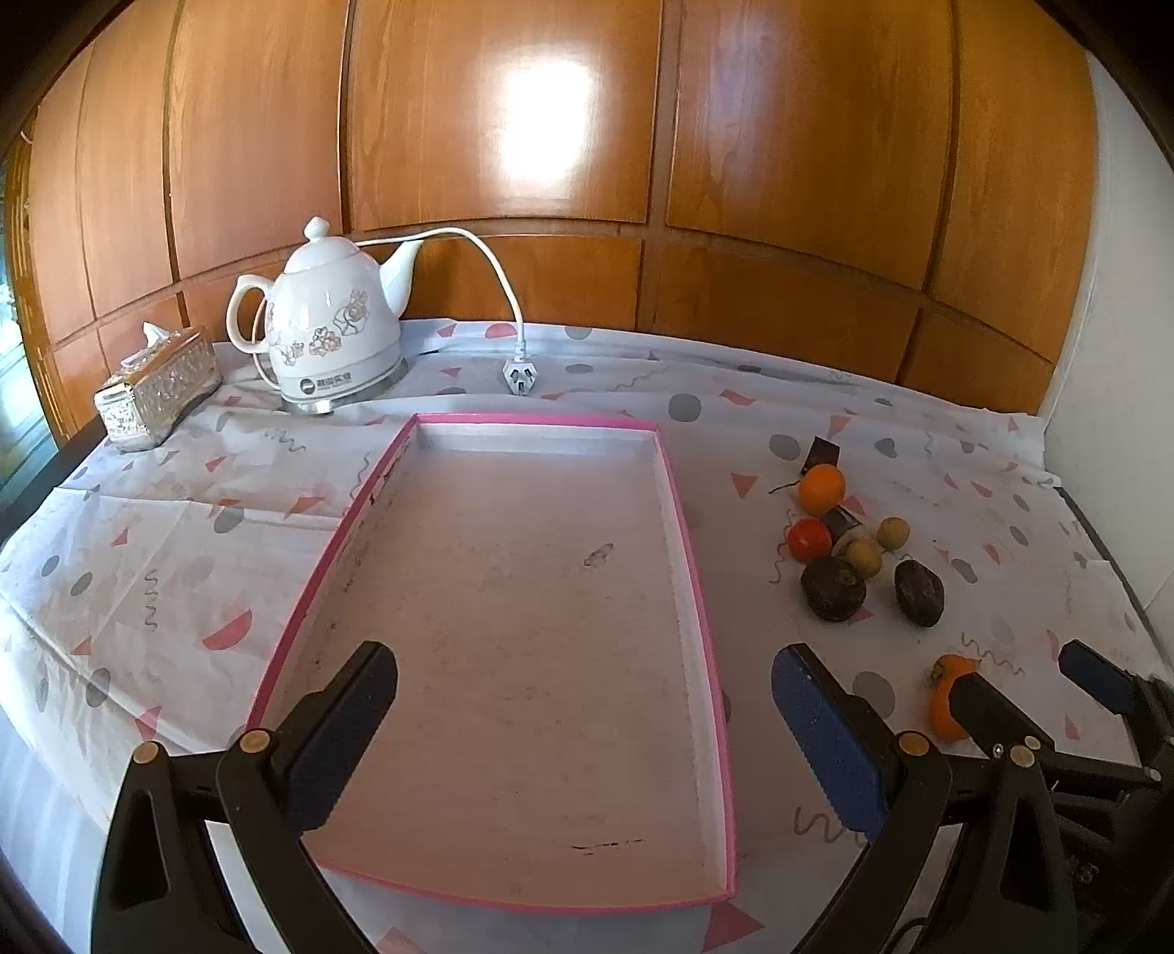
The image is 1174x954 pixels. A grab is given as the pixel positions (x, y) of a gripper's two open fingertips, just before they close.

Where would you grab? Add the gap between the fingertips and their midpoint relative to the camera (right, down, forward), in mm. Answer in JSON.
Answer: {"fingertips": [[864, 539], [918, 540]], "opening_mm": 63, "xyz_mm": [238, 22, 287]}

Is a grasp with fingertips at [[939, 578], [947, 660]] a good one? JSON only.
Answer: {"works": false, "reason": "slips"}

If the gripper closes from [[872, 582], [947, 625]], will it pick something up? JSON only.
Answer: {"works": true}

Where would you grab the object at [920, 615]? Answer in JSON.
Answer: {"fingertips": [[893, 561], [927, 647]]}

